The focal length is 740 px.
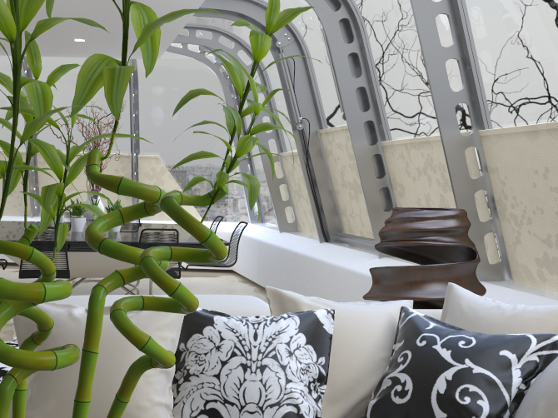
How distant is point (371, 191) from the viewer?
21.2 ft

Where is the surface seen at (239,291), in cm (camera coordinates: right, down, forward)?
(-49, 102, 909)

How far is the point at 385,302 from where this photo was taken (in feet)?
9.44

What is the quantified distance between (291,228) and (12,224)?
345cm

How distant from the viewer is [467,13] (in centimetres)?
483

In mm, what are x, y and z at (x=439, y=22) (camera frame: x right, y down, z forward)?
(1098, -1280, 5170)

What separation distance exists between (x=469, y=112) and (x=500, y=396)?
303 cm

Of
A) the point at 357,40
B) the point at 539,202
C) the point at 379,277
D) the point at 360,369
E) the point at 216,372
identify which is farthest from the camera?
the point at 357,40

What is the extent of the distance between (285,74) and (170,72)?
3445mm

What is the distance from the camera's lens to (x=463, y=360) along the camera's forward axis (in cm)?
234

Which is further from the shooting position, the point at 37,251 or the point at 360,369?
the point at 360,369

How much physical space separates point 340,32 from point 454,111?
1748mm

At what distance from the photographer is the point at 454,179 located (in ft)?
16.3

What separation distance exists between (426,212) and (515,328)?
1512mm

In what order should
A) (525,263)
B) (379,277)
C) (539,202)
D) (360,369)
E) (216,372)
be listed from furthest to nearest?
(525,263), (539,202), (379,277), (360,369), (216,372)

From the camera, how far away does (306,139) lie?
25.6 feet

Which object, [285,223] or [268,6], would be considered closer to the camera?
[268,6]

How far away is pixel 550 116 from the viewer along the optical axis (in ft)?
14.2

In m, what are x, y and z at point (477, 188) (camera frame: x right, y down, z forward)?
(1.32, -0.14, 5.01)

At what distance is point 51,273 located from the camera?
3.28 feet

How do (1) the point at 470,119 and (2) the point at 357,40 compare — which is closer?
(1) the point at 470,119

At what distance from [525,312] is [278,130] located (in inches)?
272

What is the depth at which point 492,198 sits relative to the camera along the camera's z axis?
5040mm
